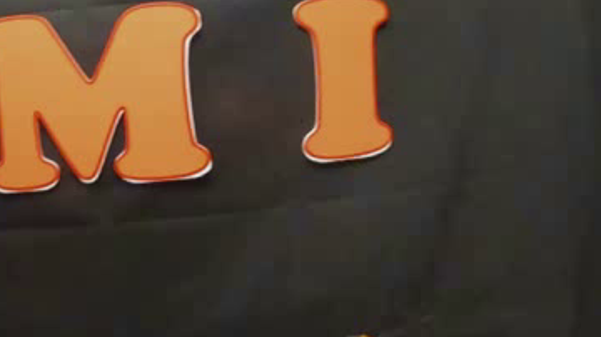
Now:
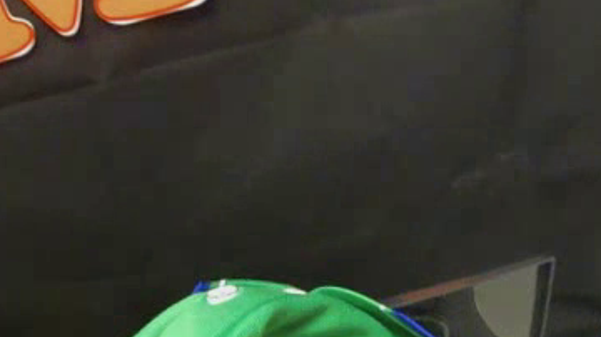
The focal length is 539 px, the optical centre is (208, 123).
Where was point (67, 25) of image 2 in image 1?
[88, 174]
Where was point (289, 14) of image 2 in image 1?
[266, 193]
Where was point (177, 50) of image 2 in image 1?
[172, 210]
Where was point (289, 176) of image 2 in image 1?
[240, 320]
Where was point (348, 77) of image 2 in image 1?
[302, 247]
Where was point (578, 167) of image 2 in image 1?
[483, 329]
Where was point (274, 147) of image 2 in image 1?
[232, 296]
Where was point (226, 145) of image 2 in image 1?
[193, 290]
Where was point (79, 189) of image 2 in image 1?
[61, 308]
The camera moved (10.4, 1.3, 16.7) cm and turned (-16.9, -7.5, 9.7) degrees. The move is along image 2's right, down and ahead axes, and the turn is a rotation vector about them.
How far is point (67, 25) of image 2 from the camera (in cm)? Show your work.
In image 1: (88, 174)
Lens distortion: too large to triangulate
Depth: about 70.2 cm
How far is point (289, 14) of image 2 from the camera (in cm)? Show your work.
In image 1: (266, 193)
Lens distortion: too large to triangulate
Depth: about 70.6 cm
